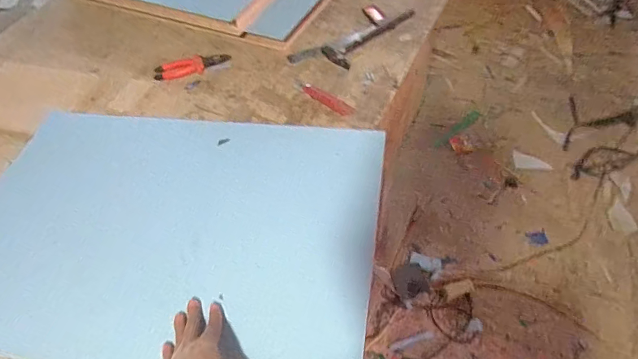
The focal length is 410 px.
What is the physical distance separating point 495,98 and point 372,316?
122.9cm

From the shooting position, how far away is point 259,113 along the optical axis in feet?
3.082

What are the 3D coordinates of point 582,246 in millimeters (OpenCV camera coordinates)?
(957, 243, 1499)

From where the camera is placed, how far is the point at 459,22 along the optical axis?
227.4cm

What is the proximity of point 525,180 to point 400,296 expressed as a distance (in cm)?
75.1

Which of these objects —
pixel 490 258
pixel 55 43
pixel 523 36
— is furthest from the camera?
pixel 523 36

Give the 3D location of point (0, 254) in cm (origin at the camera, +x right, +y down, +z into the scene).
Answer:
(-59.0, 13.9, 76.5)

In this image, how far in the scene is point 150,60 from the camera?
3.490 ft

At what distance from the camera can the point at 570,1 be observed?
2.202 meters

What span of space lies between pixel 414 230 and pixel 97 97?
1161 millimetres

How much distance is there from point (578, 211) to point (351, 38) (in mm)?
1174

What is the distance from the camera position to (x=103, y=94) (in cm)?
101.0

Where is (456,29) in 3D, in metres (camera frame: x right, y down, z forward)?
(0.755, -0.824, 2.266)

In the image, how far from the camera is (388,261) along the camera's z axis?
1.535m

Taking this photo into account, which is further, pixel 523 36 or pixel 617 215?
pixel 523 36

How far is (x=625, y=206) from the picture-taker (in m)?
1.576

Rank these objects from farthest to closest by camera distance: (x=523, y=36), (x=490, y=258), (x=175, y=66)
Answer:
1. (x=523, y=36)
2. (x=490, y=258)
3. (x=175, y=66)

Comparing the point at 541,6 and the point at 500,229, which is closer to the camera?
the point at 500,229

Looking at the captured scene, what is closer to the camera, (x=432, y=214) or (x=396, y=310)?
(x=396, y=310)

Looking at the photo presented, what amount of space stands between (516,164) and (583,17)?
1.029 m

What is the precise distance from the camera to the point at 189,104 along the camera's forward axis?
0.966 meters

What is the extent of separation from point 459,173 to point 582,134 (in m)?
0.565

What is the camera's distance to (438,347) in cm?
131.6
